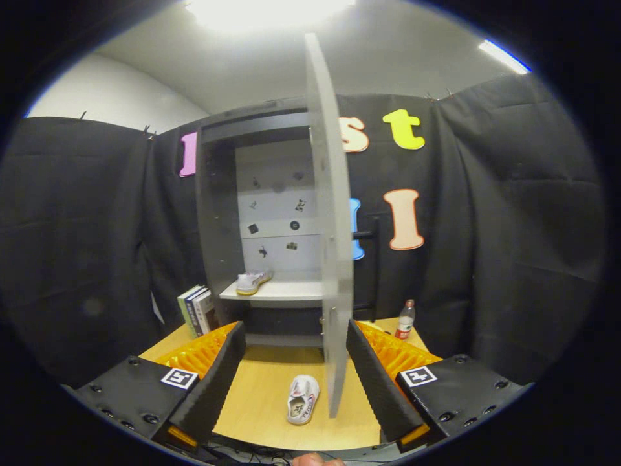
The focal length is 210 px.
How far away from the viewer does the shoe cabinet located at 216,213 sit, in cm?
~64.1 centimeters
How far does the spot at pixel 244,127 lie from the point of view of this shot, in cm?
~54.4 centimeters
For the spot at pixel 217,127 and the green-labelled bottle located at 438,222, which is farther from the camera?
No green-labelled bottle in view, so I can't say.
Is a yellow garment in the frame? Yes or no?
no
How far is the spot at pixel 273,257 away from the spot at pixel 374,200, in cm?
~50.5 centimeters
